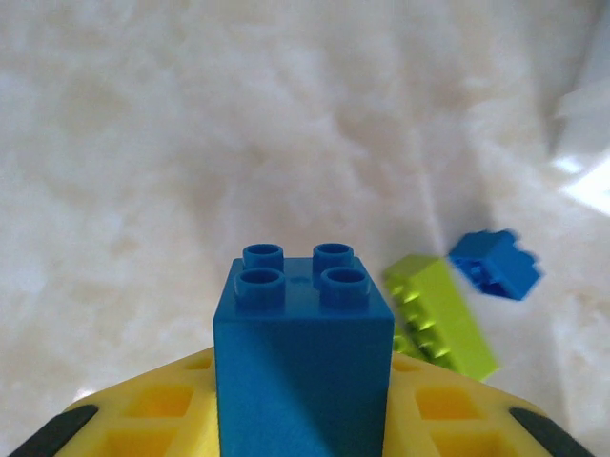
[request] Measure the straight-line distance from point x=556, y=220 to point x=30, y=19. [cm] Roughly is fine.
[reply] approx. 30 cm
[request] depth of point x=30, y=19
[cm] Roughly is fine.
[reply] approx. 17 cm
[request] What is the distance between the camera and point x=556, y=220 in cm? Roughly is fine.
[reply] approx. 23 cm
